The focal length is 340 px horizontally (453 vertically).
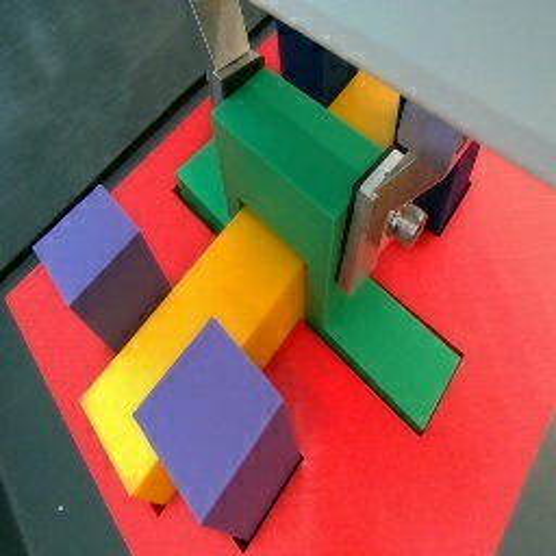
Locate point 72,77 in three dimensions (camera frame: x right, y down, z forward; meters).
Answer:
(-0.169, -0.130, 0.286)

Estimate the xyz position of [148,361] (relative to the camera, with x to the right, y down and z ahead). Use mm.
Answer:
(-47, 23, 129)

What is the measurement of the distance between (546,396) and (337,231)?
3.96 inches

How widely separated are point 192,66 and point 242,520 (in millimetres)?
317

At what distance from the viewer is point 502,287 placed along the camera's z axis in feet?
0.49

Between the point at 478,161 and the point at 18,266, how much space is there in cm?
33.7

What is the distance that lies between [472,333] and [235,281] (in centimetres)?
10.2

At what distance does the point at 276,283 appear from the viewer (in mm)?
134

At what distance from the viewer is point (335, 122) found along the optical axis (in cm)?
12.0

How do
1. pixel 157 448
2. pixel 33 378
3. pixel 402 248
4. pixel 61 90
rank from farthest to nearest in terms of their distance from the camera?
pixel 61 90 → pixel 33 378 → pixel 402 248 → pixel 157 448

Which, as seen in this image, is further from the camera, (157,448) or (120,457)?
(120,457)

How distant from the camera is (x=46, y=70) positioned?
27.7 centimetres

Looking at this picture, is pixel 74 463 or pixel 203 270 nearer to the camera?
pixel 203 270

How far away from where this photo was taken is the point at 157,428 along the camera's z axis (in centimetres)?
9.1

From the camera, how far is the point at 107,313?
0.416ft

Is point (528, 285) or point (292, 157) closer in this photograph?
point (292, 157)

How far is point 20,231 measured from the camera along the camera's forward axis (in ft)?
0.90

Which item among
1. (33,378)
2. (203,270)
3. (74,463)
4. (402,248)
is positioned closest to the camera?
(203,270)

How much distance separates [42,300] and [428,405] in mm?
197

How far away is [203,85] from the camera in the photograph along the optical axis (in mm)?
342

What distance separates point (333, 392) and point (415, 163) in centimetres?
8.0

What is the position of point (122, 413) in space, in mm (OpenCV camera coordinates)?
(-54, 36, 122)

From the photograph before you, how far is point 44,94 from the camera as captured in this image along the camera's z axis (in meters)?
0.28
